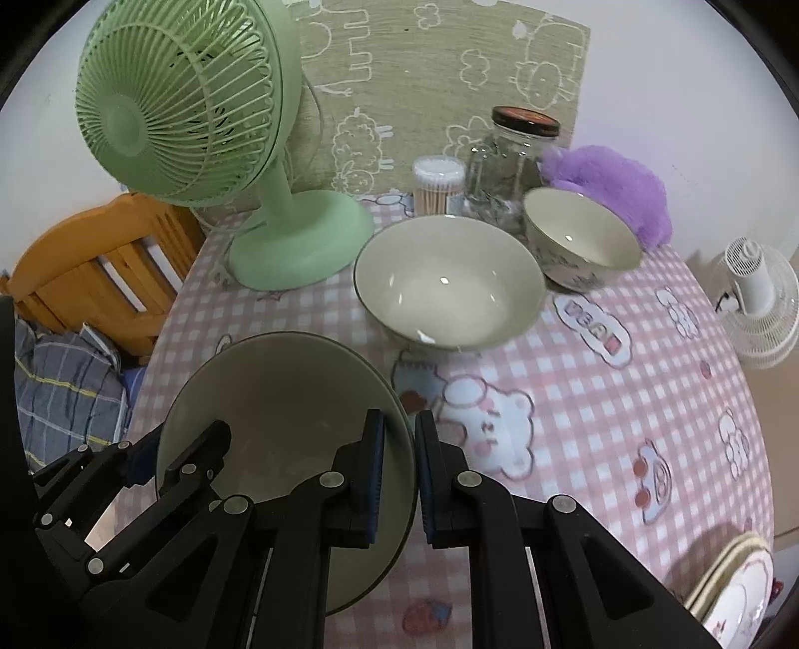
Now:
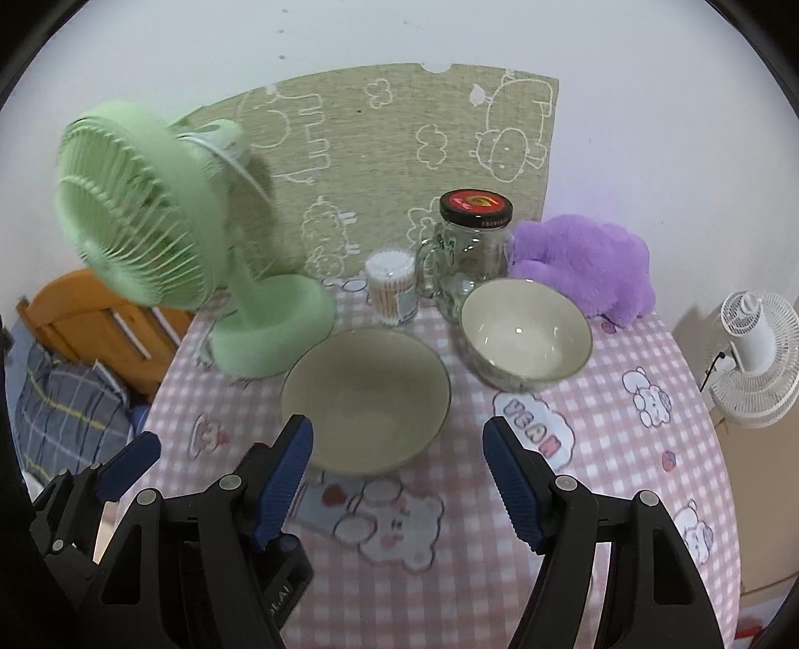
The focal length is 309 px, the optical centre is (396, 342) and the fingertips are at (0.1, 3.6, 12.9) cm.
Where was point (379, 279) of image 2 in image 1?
[432, 180]
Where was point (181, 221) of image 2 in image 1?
[262, 64]
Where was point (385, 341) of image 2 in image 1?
[465, 224]
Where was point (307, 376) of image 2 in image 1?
[381, 260]
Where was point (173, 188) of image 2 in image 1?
[261, 24]
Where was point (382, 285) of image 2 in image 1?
[435, 186]
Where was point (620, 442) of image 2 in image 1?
[666, 347]
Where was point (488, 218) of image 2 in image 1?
[540, 128]
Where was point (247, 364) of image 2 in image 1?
[278, 276]
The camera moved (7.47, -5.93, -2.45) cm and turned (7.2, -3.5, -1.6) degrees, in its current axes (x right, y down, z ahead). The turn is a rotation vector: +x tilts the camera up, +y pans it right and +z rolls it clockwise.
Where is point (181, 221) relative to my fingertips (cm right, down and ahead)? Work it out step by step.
Match in image 1: (262, 64)
Lens distortion: too large to triangulate
Estimated depth ~ 14.6 cm
Right of the camera ~ -13.4 cm
Down from the camera ~ -7.5 cm
From the fingertips = (right, down, depth) - fingertips = (-13.4, -7.5, 14.6) - (0.1, 3.6, 12.9) = (-13.5, -11.1, 1.7) cm
Would the fingertips close on that exact spot? no
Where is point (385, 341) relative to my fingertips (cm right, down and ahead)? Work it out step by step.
Match in image 1: (465, 224)
Lens distortion: small
Without the rotation = (465, 224) rotated by (-7.2, 3.5, 1.6) degrees = (485, 267)
Shift in x = 485 - 385 = 100 px
Pixels from centre = 485 - 396 = 89 px
Depth = (focal length * move right - pixels from centre * move ahead) / shift = (309 * 7.47 - 89 * (-2.45)) / 100 = (2308.23 - (-218.05)) / 100 = 2526.28 / 100 = 25.3 cm
Right of the camera = (x - centre x) * depth / focal length = (385 - 396) * 25.3 / 309 = -0.9 cm
Down from the camera = (y - centre y) * depth / focal length = (341 - 342) * 25.3 / 309 = -0.1 cm
From the fingertips = (right, down, depth) - fingertips = (-0.9, -0.1, 25.3) - (0.1, 3.6, 12.9) = (-1.0, -3.7, 12.4) cm
Would the fingertips close on that exact spot? no
